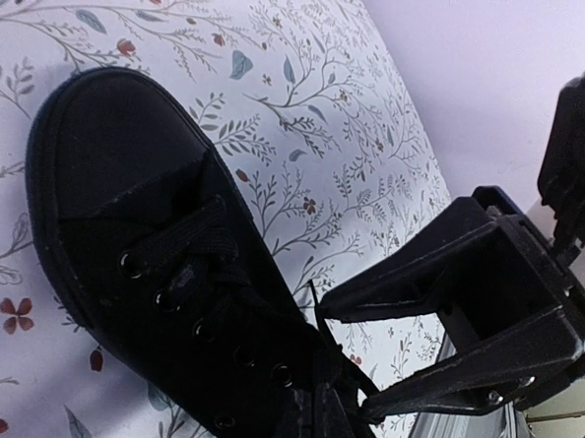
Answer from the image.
Move the end effector until it points at the floral cloth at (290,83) — how far in each direction, sideways and vertical? Tell me briefly. -> Approximately 2.0 cm to the left and 8.7 cm up.
Operator question: is the shoe at (156,258) to the gripper's left in this view? Write 1 for yes and 0 for no. -> 1
Please report the distance between the lens and the floral cloth. Tell me briefly. -> Approximately 26.1 cm.
